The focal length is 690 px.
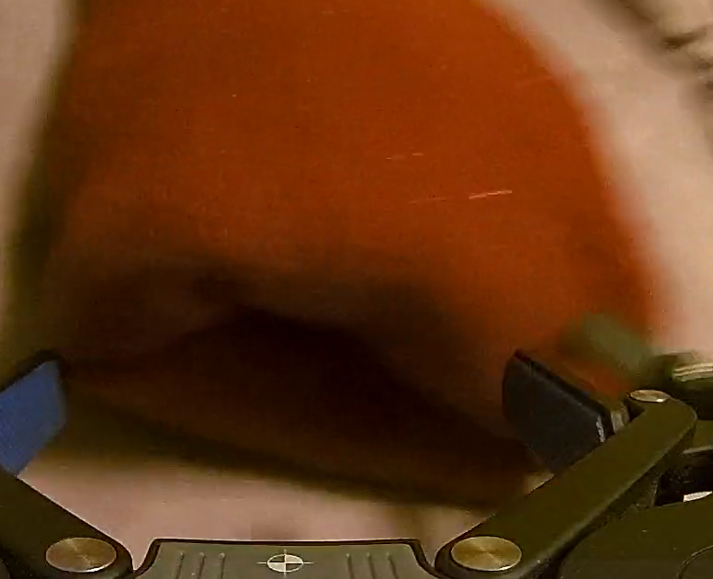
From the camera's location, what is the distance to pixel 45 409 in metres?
0.117

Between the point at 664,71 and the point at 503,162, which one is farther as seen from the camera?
the point at 664,71

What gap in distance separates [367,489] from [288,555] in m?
0.157

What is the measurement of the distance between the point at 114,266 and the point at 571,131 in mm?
172

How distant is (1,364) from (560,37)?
50.5 cm

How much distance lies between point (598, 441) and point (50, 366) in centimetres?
9.7

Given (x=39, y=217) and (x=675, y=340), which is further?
(x=675, y=340)

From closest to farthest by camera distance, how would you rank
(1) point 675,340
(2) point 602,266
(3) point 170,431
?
(3) point 170,431, (2) point 602,266, (1) point 675,340

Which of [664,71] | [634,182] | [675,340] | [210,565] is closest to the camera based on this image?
[210,565]

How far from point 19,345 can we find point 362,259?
0.313 feet

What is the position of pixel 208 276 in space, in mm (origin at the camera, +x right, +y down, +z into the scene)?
(-31, -3, 143)

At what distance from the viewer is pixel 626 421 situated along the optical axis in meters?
0.101

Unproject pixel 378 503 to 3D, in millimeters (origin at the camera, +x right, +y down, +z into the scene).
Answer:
(8, 70, 218)

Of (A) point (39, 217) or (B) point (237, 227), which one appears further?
(A) point (39, 217)

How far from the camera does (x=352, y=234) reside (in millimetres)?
152

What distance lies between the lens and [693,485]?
9.3 centimetres

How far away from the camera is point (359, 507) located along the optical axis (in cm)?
21.3

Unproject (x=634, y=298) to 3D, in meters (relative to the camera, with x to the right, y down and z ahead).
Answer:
(0.095, 0.005, 0.222)

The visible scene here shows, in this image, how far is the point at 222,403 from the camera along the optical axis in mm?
177

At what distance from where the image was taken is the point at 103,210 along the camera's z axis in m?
0.140

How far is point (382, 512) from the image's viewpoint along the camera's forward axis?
0.218 metres

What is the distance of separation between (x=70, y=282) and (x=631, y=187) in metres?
0.421

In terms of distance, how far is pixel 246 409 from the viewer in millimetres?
182
